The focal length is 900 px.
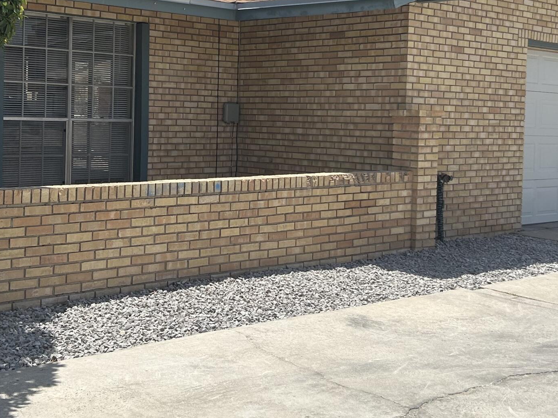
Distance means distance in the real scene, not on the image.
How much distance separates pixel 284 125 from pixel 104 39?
2.63 metres

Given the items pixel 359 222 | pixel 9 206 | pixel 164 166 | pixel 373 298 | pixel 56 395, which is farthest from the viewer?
pixel 164 166

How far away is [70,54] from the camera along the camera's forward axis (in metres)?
10.5

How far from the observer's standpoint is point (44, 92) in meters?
10.3

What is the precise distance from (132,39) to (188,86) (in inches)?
40.2

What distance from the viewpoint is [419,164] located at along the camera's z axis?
10246 millimetres

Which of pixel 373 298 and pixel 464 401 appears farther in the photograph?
pixel 373 298

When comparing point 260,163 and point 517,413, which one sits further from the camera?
point 260,163

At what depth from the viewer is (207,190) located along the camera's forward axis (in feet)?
26.7

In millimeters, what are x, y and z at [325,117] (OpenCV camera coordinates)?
(588, -1164, 11320)

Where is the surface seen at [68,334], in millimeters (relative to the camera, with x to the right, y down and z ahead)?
(-1505, 892, 6418)

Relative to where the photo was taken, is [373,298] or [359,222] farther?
[359,222]

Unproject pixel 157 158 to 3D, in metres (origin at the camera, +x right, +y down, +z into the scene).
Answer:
(-1.57, -0.65, 11.41)

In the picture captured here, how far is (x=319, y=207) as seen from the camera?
924cm

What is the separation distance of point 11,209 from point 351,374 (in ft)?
9.37

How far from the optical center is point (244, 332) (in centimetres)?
682

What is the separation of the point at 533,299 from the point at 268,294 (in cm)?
248

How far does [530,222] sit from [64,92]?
6.83m

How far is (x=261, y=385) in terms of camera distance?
5580 mm

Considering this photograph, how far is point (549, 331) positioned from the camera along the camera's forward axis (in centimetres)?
725

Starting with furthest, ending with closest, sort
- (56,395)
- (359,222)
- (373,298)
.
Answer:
(359,222) > (373,298) > (56,395)

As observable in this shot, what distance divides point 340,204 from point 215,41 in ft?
12.0

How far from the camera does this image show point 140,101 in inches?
439
